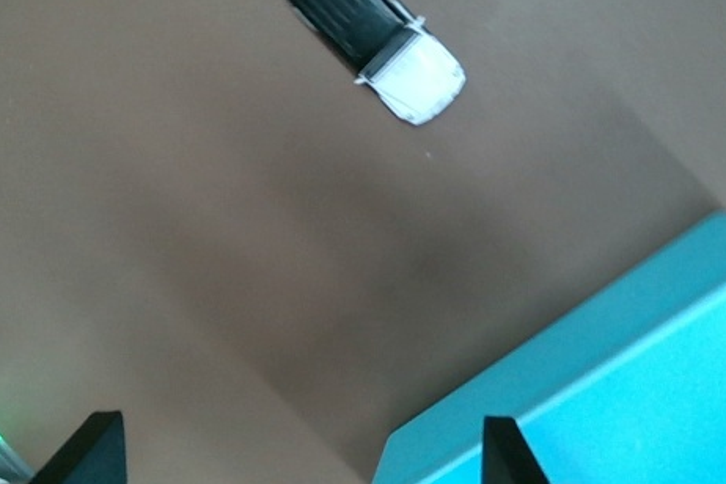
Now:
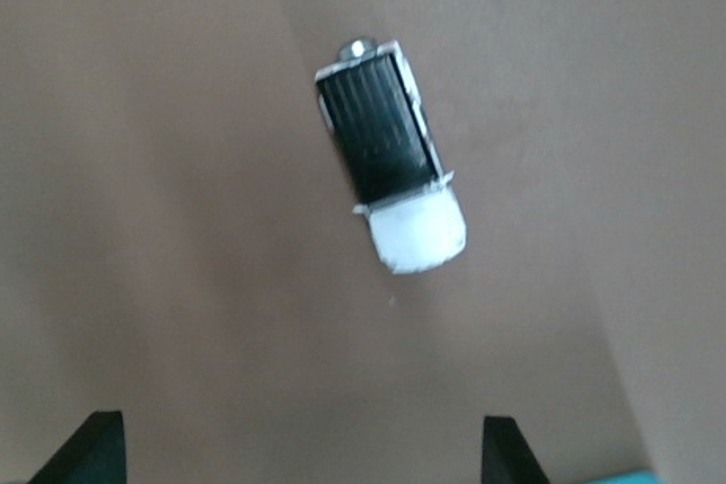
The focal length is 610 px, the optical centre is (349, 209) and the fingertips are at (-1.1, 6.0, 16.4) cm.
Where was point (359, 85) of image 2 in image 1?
out of view
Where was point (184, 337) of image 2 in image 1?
[276, 254]
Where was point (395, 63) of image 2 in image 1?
out of view
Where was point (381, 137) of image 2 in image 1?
[347, 9]
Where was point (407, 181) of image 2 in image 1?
[385, 37]
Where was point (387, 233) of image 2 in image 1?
[393, 91]
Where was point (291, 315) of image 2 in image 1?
[351, 199]
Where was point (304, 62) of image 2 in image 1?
out of view
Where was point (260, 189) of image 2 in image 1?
[281, 105]
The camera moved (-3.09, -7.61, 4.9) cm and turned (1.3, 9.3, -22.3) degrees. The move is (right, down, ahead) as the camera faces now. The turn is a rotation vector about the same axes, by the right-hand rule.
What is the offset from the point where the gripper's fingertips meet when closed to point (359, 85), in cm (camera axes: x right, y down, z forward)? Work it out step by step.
Match in image 1: out of view, so can't triangulate
Depth by eye ≈ 31.3 cm
Right of the camera = (x - centre x) * depth / focal length = (359 - 349) * 31.3 / 610 = 0.5 cm
Down from the camera = (y - centre y) * depth / focal length = (85 - 209) * 31.3 / 610 = -6.4 cm
Offset = (right, down, depth) - fingertips = (0.5, -6.4, 31.3) - (-1.1, 6.0, 16.4) = (1.6, -12.4, 14.9) cm
Would closing now pinch that exact spot? no
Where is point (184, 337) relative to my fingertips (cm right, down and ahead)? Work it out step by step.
Match in image 1: (276, 254)
Lens distortion: small
Without the rotation = (276, 254) rotated by (-1.3, -9.3, 22.3) degrees = (160, 218)
Disparity in y = 218 - 337 = -119 px
Pixels from centre = 218 - 209 = 9 px
Depth = (focal length * move down - pixels from centre * move ahead) / disparity = (610 * (-7.61) - 9 * 4.9) / (-119) = (-4642.1 - 44.1) / (-119) = -4686.2 / (-119) = 39.4 cm
Right of the camera = (x - centre x) * depth / focal length = (184 - 349) * 39.4 / 610 = -10.7 cm
Down from the camera = (y - centre y) * depth / focal length = (337 - 209) * 39.4 / 610 = 8.3 cm
Offset = (right, down, depth) - fingertips = (-10.7, 8.3, 39.4) - (-1.1, 6.0, 16.4) = (-9.6, 2.3, 23.0) cm
Would closing now pinch that exact spot? no
